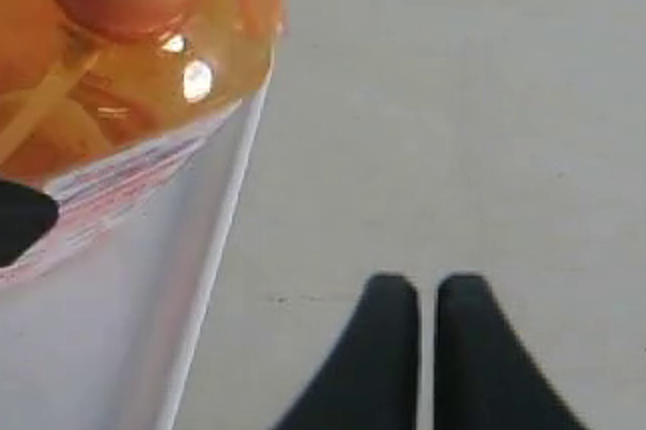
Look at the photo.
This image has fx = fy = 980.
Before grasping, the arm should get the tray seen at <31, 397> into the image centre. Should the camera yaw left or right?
left
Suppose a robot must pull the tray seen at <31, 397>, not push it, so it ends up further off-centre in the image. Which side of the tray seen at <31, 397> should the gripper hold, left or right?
left
